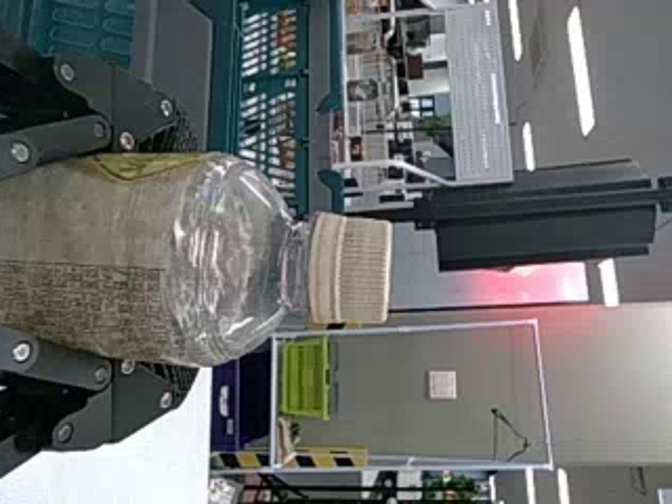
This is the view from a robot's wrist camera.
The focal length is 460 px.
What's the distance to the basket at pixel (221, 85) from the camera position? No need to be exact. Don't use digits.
two feet
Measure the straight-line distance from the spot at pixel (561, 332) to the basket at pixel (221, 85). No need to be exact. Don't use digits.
six feet
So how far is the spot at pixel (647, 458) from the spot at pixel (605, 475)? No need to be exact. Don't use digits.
three feet
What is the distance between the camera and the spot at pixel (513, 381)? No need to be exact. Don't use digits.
seven feet
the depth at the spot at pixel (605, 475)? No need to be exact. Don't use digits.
eight feet
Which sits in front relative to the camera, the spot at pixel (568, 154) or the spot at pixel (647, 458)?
the spot at pixel (647, 458)
